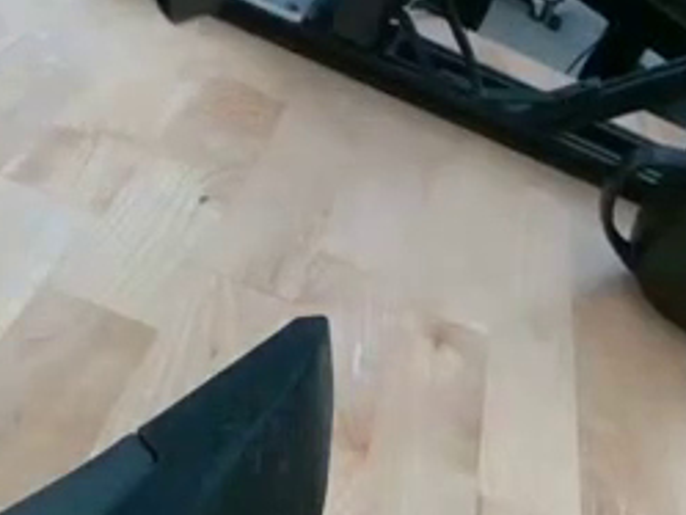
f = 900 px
Depth ordering question: the point at <640, 191> in front of the point at <45, 227> relative to the camera?
Options: Yes | No
Answer: No
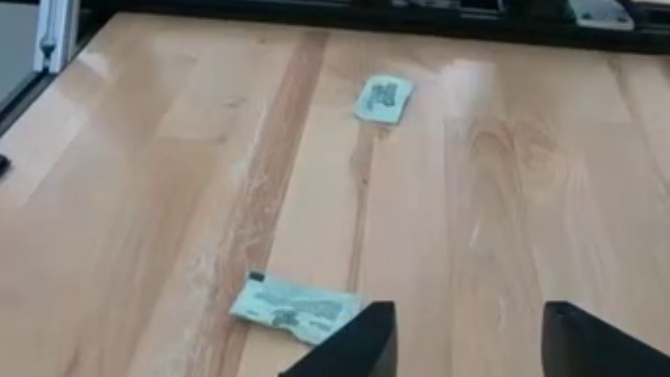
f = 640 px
Depth ordering question: the point at <297, 260> in front of the point at <544, 24> relative to the camera?
Options: No | Yes
Answer: Yes
